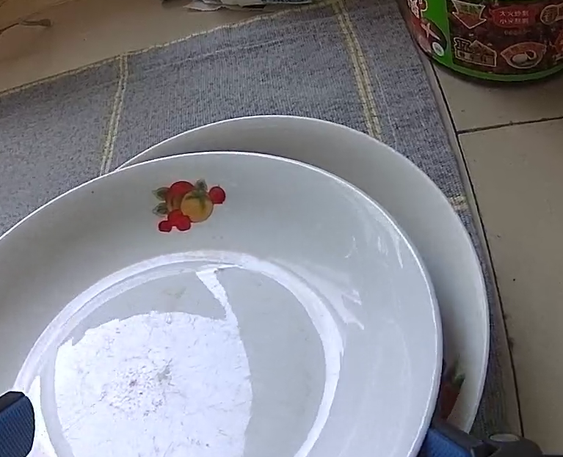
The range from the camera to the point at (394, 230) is 14.9 centimetres.
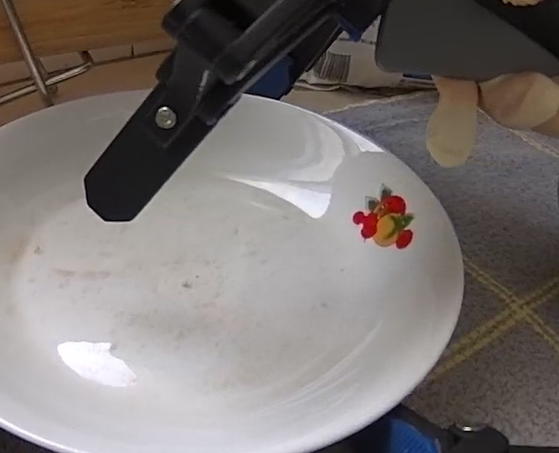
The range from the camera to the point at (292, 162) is 21.2 centimetres.
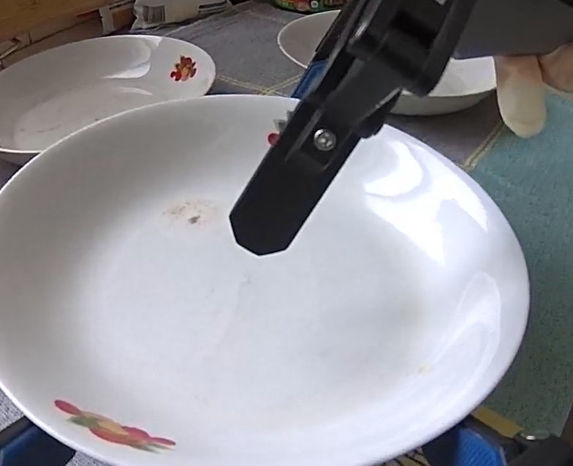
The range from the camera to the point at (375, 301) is 18.1 centimetres.
